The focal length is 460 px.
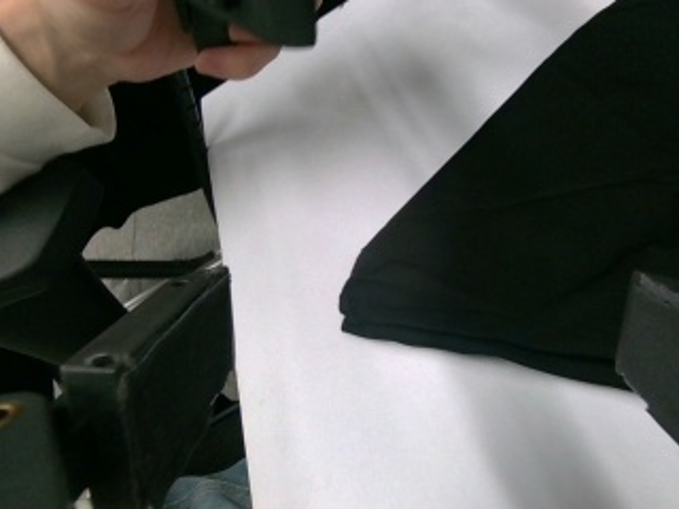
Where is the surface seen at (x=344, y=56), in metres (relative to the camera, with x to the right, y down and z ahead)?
(0.004, -0.131, 0.303)

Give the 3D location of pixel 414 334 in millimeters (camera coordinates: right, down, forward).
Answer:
(30, 31, 178)

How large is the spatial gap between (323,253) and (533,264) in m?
0.099

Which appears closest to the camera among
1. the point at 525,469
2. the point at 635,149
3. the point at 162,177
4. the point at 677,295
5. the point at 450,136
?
the point at 677,295

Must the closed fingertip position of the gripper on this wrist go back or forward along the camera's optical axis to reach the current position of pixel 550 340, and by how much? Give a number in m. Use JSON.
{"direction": "forward", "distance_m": 0.040}

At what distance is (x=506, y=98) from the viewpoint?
0.215 m

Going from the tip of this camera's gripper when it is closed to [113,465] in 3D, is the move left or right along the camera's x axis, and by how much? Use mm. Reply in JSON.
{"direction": "left", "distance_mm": 48}

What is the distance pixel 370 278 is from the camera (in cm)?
20.2

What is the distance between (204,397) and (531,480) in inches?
4.20

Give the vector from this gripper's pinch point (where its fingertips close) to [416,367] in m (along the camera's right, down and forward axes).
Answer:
(0.011, 0.036, 0.061)

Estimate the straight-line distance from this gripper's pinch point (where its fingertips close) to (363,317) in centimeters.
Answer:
8.6

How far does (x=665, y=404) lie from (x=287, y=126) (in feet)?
0.856

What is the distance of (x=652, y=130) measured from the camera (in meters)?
0.168

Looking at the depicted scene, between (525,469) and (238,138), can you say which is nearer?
(525,469)

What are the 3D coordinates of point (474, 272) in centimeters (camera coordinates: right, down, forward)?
(5.3, 0.7, 17.8)

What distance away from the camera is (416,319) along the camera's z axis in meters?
0.180

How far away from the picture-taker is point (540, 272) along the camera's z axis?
0.164 m

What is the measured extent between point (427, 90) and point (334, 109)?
60 millimetres

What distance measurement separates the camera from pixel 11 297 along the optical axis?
262 mm

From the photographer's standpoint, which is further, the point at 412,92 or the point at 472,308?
the point at 412,92

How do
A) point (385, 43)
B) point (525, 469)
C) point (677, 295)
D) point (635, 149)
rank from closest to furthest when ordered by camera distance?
1. point (677, 295)
2. point (525, 469)
3. point (635, 149)
4. point (385, 43)

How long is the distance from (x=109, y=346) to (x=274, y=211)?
197 millimetres

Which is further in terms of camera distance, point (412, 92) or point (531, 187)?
point (412, 92)

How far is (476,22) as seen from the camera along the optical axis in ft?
0.837

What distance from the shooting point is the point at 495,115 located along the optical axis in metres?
0.210

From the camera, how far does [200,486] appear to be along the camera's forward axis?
1.110 feet

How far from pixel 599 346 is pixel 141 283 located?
141.0 centimetres
